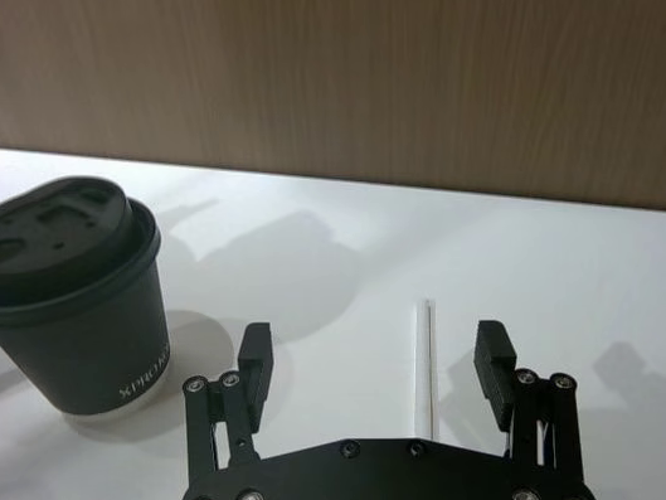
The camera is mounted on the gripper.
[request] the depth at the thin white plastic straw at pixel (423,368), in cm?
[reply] 28.4 cm.
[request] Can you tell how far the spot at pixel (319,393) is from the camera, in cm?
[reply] 27.5 cm.
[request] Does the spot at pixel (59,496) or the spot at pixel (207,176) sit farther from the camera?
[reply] The spot at pixel (207,176).
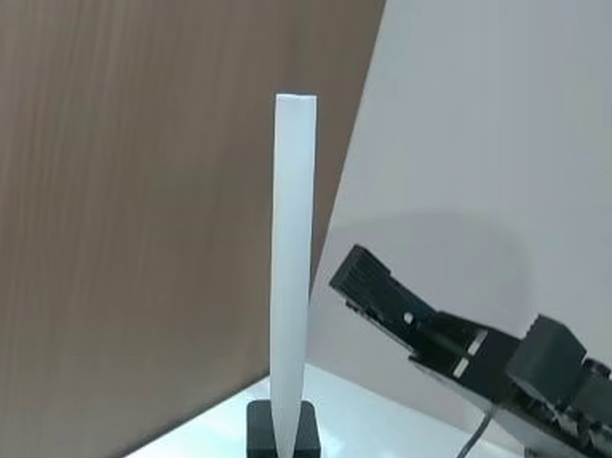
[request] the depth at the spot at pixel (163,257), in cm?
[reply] 51.5 cm.
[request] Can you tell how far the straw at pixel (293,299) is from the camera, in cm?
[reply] 14.5 cm.
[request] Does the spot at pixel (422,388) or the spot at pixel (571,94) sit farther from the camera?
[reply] The spot at pixel (422,388).
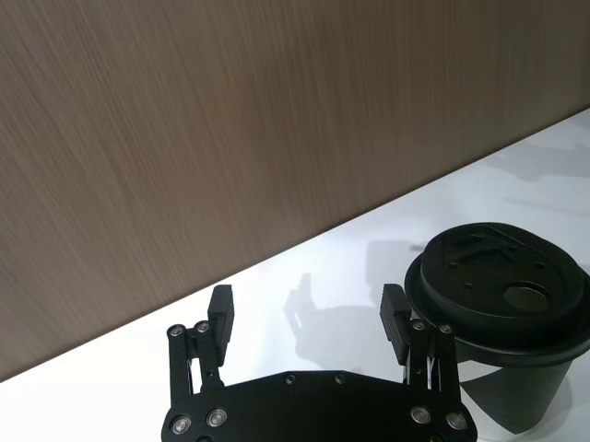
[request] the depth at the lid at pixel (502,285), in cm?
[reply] 16.8 cm.
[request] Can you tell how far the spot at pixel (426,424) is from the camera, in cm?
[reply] 10.9 cm.
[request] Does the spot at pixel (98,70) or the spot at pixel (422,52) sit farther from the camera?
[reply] The spot at pixel (422,52).
